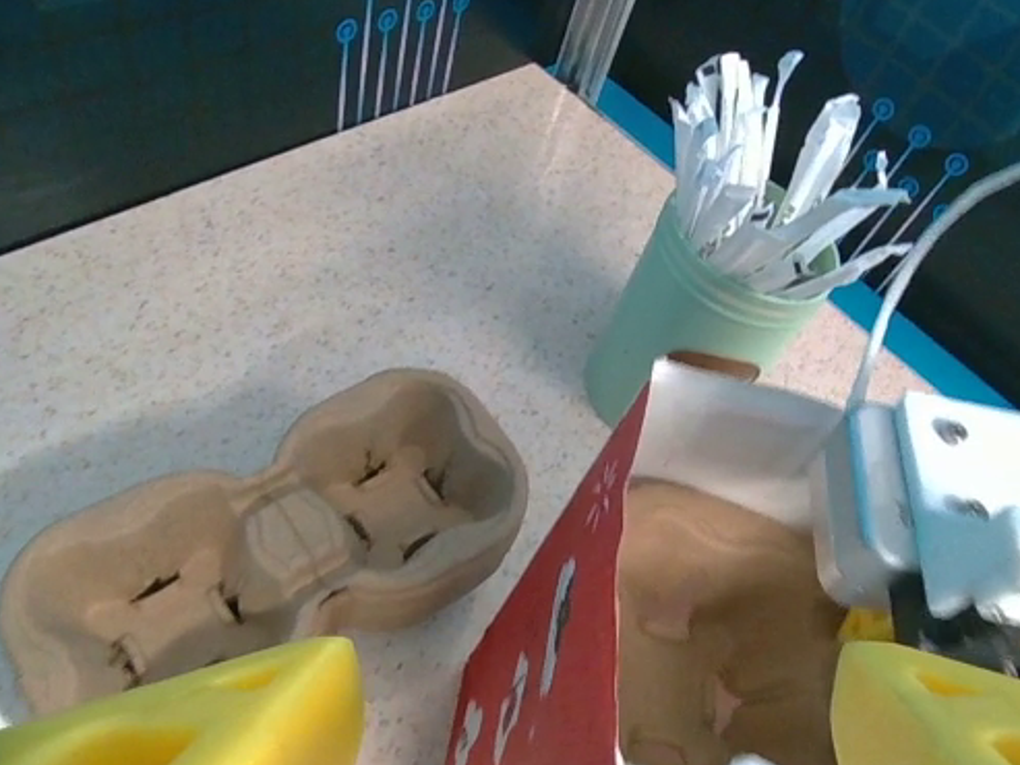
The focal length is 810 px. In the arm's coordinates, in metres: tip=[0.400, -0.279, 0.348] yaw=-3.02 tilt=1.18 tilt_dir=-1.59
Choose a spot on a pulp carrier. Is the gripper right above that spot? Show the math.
Pulp carrier: pixel (721, 646)
Going straight down, the gripper lands: below the image
Error right in the image: about 0.101 m
Error up in the image: about 0.079 m
Image right, in the arm's axes = (cos(yaw), sin(yaw)) = (cos(-3.02), sin(-3.02)) = (-0.993, -0.121)
Image up, in the arm's axes = (-sin(yaw), cos(yaw)) = (0.121, -0.993)
Move = error right * image right + error up * image up = 0.101 * (-0.993, -0.121) + 0.079 * (0.121, -0.993) = (-0.091, -0.091) m
Goal = tip + move = (0.400, -0.279) + (-0.091, -0.091) = (0.309, -0.370) m
Length of the move = sqrt((-0.091)^2 + (-0.091)^2) = 0.129 m
Lined up (within 0.02 m)? 0.129 >= 0.02, so no
